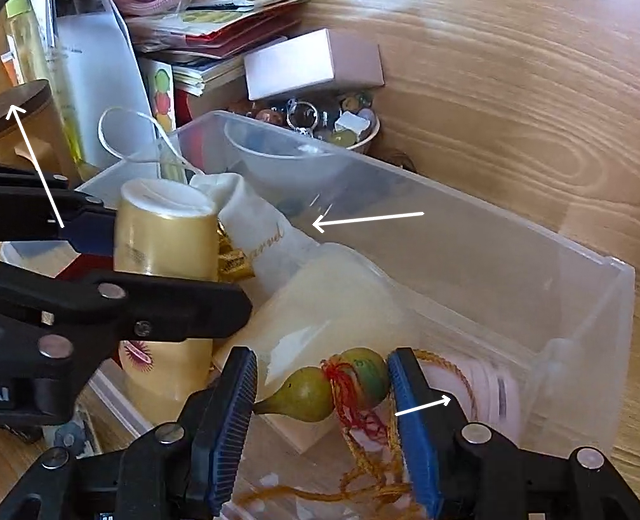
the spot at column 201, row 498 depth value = 6.3 cm
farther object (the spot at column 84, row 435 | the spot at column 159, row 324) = the spot at column 84, row 435
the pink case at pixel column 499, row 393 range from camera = 11.6 cm
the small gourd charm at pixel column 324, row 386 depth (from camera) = 10.8 cm
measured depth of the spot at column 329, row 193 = 22.3 cm
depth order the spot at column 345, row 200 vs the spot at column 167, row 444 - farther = the spot at column 345, row 200
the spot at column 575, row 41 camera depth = 17.8 cm
